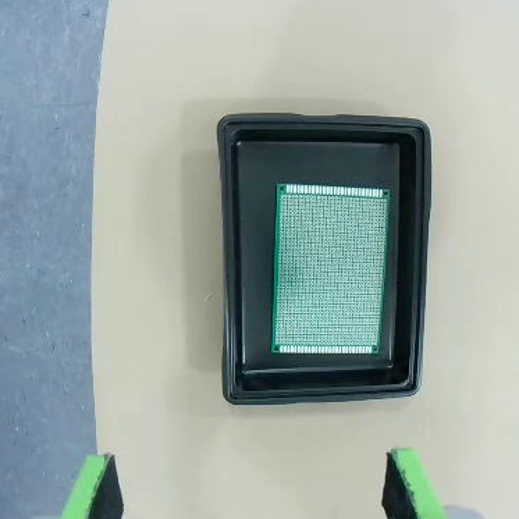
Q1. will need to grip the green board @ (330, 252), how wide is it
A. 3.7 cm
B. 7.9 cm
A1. B

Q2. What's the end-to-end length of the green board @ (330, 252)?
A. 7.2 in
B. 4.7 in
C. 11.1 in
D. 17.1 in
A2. B

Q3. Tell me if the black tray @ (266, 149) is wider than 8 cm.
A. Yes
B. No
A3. A

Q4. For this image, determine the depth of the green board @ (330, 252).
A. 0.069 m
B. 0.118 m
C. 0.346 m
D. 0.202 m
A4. C

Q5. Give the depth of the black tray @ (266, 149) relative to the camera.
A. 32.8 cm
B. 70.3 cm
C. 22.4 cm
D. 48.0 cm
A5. A

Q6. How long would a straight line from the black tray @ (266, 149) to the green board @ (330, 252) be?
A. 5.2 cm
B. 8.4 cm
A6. B

